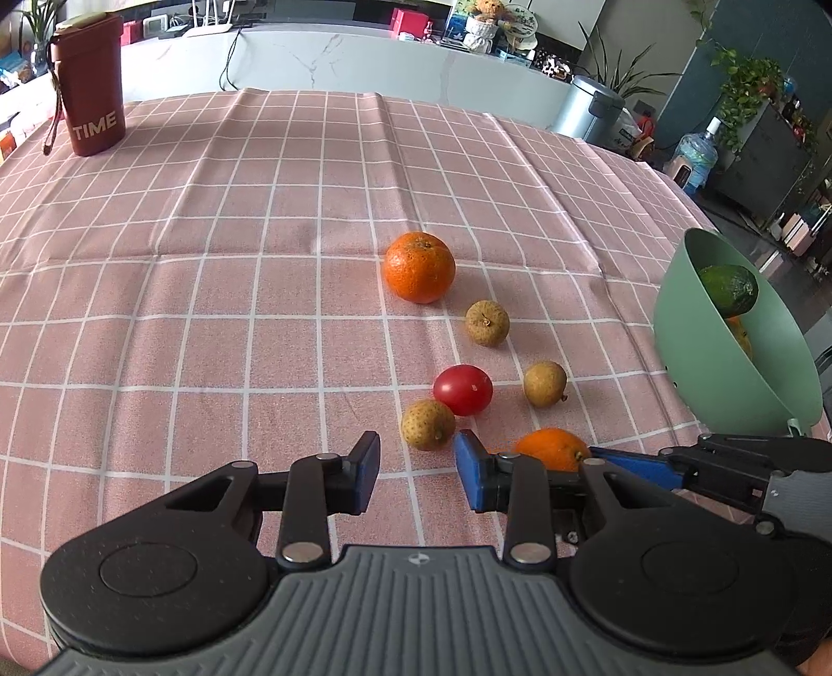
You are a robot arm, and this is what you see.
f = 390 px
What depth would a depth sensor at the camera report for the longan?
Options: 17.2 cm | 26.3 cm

17.2 cm

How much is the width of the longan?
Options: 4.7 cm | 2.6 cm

2.6 cm

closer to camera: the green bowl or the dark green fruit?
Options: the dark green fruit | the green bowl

the dark green fruit

